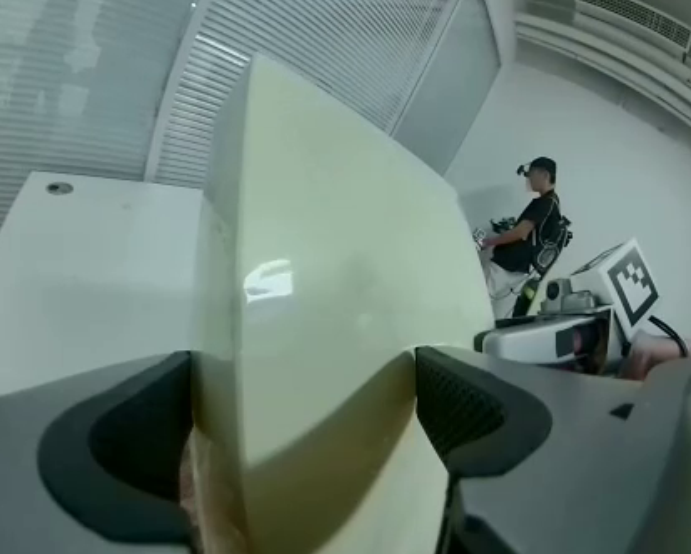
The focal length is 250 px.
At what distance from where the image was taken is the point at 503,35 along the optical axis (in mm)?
1259

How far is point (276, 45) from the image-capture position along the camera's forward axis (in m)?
0.548

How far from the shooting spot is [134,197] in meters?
0.457

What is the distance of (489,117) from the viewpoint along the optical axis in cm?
175.7

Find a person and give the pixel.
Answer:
(536,222)

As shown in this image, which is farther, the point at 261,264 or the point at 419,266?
the point at 419,266

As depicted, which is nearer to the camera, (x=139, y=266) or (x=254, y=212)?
(x=254, y=212)

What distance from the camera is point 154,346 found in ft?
0.910

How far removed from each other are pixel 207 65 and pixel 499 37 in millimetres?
2132

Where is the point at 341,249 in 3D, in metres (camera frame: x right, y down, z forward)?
(-0.002, -0.011, 0.104)

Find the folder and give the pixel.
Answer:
(321, 359)

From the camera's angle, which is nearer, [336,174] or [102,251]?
[336,174]

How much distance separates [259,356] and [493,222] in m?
2.247

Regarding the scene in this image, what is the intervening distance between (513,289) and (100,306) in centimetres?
236.0

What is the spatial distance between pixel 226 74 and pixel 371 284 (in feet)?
2.581

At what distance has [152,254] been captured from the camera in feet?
1.260

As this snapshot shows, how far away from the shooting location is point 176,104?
1.599 feet

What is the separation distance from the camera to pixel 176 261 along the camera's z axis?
408 mm

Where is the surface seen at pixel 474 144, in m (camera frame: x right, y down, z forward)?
(1.137, -1.075, 1.866)
